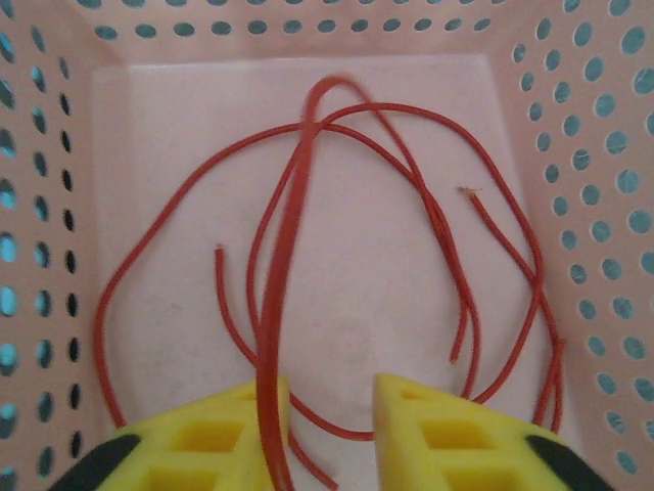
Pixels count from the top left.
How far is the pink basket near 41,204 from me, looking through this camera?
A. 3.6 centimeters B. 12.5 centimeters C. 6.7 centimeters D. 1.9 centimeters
B.
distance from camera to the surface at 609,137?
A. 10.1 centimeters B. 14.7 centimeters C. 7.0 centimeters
B.
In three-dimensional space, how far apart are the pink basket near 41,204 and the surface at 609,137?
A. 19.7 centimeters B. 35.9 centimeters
A.
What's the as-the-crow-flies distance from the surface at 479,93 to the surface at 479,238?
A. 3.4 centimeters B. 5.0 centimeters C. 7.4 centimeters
C.
